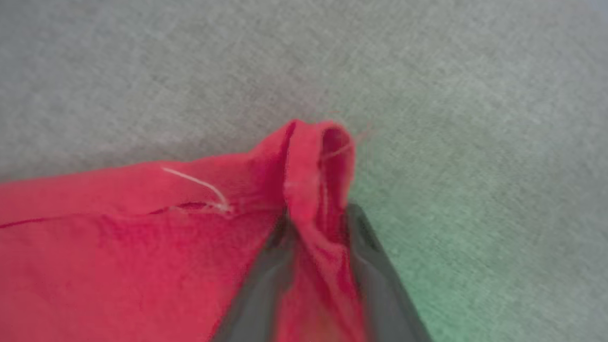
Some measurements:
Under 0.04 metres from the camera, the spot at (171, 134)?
No.

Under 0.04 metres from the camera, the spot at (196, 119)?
No.

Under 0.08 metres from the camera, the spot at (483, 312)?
No.

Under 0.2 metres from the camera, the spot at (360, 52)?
Yes.

